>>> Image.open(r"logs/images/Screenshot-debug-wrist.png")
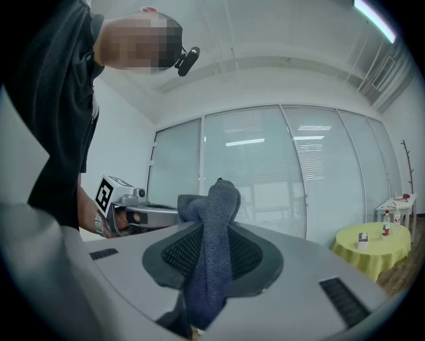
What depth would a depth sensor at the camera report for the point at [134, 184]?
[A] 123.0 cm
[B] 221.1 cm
[A] 123.0 cm
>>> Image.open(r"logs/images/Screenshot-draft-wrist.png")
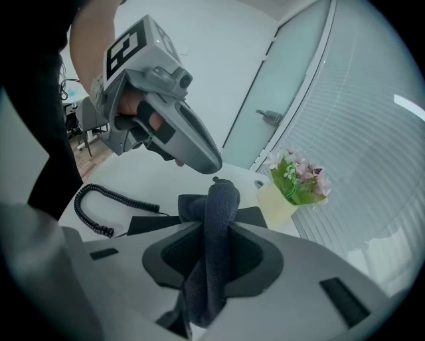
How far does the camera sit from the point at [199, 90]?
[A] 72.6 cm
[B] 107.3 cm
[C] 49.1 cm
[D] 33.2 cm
[B] 107.3 cm
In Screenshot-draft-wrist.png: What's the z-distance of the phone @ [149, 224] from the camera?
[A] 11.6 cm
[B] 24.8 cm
[A] 11.6 cm
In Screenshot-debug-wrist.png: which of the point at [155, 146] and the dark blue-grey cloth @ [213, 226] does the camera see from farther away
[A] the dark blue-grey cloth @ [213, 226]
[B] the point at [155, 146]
[B] the point at [155, 146]
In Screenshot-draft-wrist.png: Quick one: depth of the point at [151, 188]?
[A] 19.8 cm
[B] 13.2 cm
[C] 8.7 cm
[A] 19.8 cm
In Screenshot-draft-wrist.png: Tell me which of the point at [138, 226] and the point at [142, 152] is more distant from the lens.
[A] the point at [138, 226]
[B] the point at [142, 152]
[B] the point at [142, 152]
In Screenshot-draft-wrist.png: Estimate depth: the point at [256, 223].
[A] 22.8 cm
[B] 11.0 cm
[B] 11.0 cm
